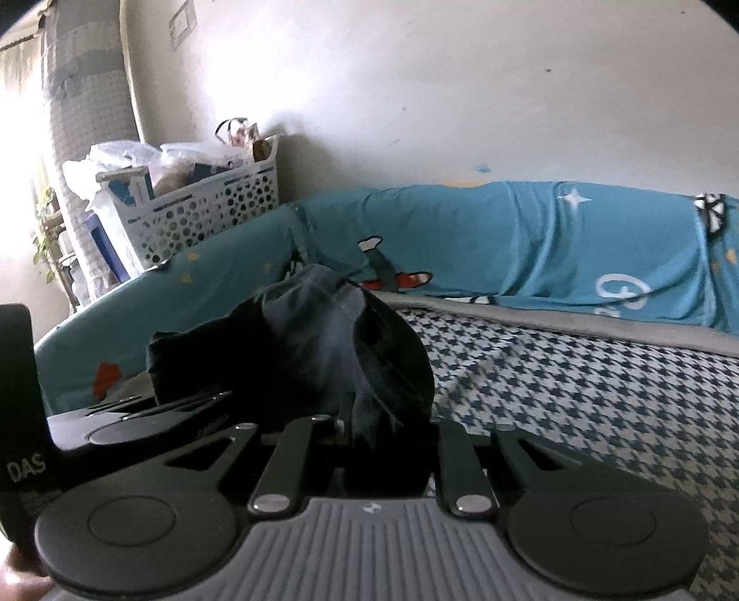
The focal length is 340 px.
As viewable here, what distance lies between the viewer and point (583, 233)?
377 mm

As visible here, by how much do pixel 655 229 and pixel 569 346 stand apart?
0.642 ft

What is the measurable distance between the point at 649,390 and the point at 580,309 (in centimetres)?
15.3

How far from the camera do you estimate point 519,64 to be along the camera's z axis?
1.257 ft

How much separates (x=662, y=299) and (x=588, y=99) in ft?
0.997

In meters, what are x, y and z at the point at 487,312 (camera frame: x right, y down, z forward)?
(0.158, -0.011, 0.450)

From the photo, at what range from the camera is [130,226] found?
1.542 feet

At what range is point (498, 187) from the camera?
1.457ft

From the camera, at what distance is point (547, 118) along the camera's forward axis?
0.407 meters

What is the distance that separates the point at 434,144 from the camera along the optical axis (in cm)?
53.6

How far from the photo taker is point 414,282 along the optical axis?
0.554 m

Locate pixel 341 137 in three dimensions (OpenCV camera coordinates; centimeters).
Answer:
(-6.0, -37.0, 62.9)

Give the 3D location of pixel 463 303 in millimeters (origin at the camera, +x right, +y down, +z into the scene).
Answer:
(130, -24, 477)

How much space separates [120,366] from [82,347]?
0.069m

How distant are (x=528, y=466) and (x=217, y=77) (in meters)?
1.083

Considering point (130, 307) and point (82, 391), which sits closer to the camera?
point (82, 391)

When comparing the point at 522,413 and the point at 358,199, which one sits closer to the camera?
the point at 522,413

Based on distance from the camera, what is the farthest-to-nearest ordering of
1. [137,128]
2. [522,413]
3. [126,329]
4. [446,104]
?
[137,128] → [446,104] → [126,329] → [522,413]

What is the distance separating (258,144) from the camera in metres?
0.655

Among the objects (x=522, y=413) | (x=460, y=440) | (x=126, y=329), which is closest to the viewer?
(x=460, y=440)

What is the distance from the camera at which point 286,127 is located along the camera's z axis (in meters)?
0.692

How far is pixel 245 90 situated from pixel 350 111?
1.141 feet

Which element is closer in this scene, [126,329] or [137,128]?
[126,329]
